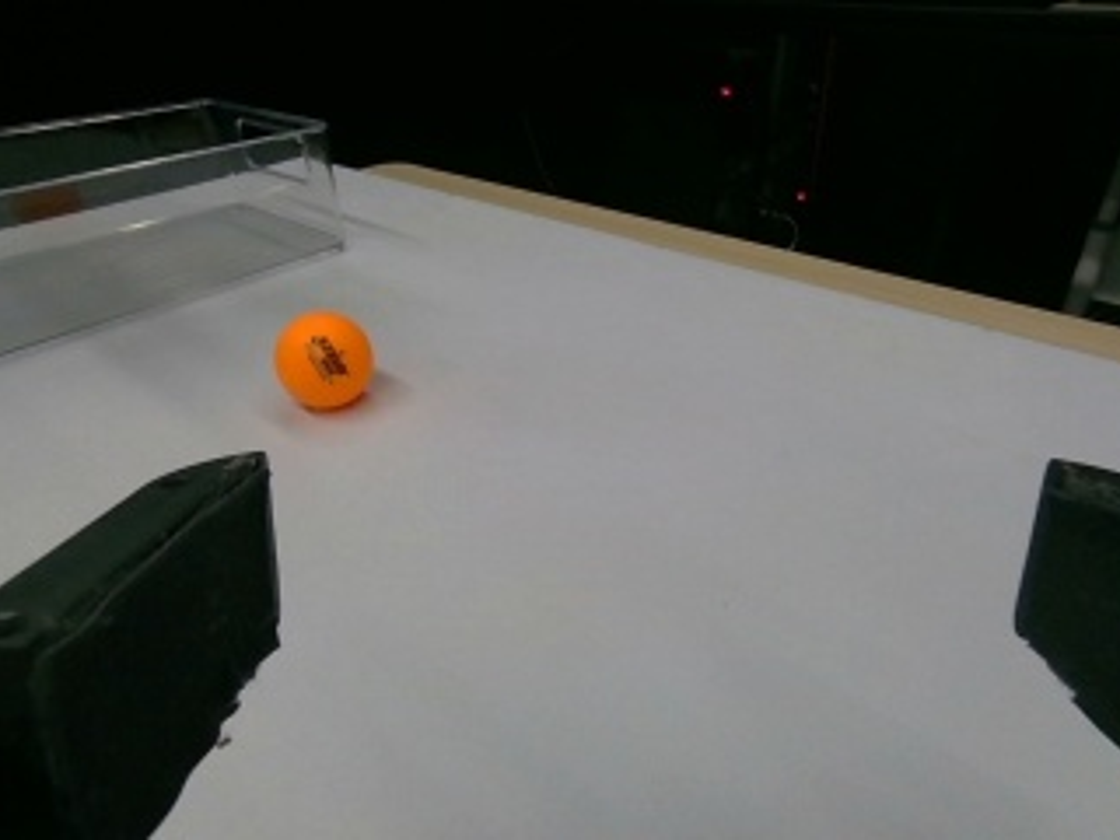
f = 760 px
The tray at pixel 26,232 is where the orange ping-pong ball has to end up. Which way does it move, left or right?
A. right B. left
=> B
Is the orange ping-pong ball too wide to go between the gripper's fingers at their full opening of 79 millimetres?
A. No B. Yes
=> A
